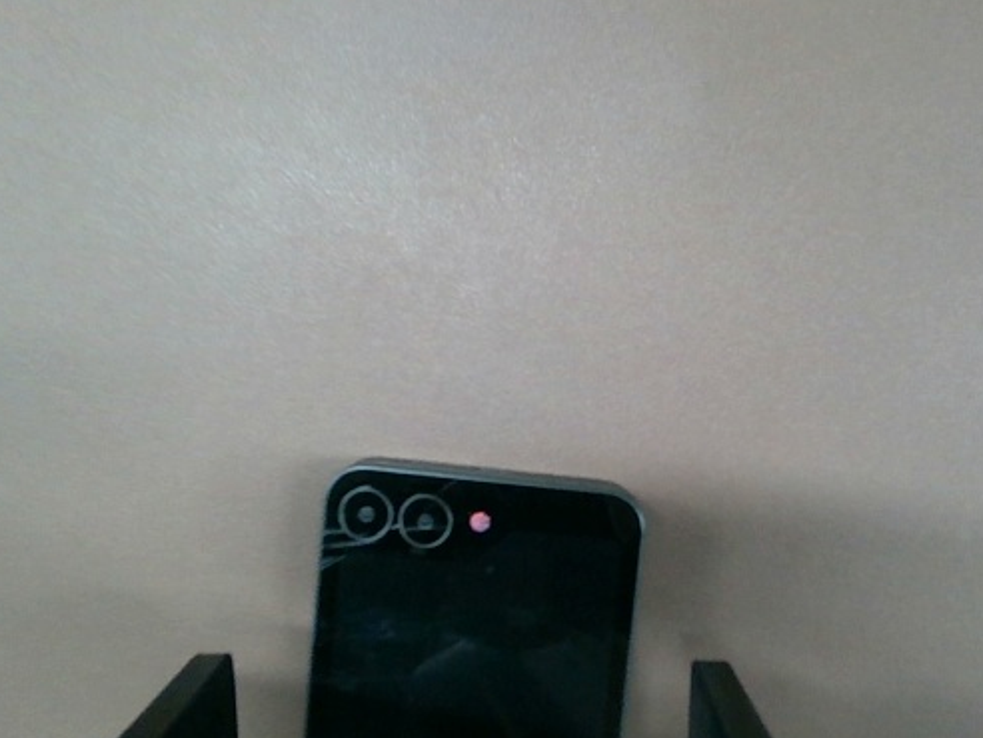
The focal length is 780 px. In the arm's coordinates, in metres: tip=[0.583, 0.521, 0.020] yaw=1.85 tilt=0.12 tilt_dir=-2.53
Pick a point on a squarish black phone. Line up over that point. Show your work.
Squarish black phone: pixel (472, 655)
Where the gripper would land: (474, 659)
Gap right in the image ≈ -0.001 m
Gap up in the image ≈ 0.001 m
Image right, in the arm's axes = (cos(yaw), sin(yaw)) = (cos(1.85), sin(1.85)) = (-0.276, 0.961)
Image up, in the arm's axes = (-sin(yaw), cos(yaw)) = (-0.961, -0.276)
Move = gap right * image right + gap up * image up = -0.001 * (-0.276, 0.961) + 0.001 * (-0.961, -0.276) = (-0.001, -0.001) m
Goal = tip + move = (0.583, 0.521) + (-0.001, -0.001) = (0.582, 0.520) m
Distance to move = sqrt((-0.001)^2 + (-0.001)^2) = 0.001 m
Already lined up (within 0.02 m)? 0.001 < 0.02, so yes
